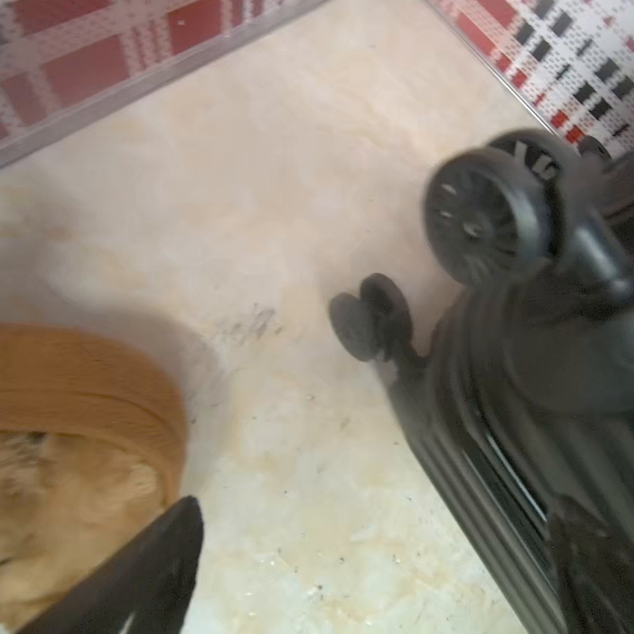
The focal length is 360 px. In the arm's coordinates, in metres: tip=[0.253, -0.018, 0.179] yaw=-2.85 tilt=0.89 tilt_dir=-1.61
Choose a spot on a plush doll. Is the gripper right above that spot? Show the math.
Plush doll: at (23, 441)
Where the gripper would land: (278, 478)
Offset right in the image ≈ -0.108 m
Offset up in the image ≈ 0.019 m
Image right, in the arm's axes = (cos(yaw), sin(yaw)) = (cos(-2.85), sin(-2.85)) = (-0.958, -0.287)
Image up, in the arm's axes = (-sin(yaw), cos(yaw)) = (0.287, -0.958)
Move = offset right × image right + offset up × image up = -0.108 × (-0.958, -0.287) + 0.019 × (0.287, -0.958) = (0.109, 0.013) m
Target = tip + move = (0.253, -0.018) + (0.109, 0.013) = (0.362, -0.005) m
Length of the move = √(0.109² + 0.013²) = 0.110 m
Lined up (within 0.02 m)? 0.110 ≥ 0.02, so no
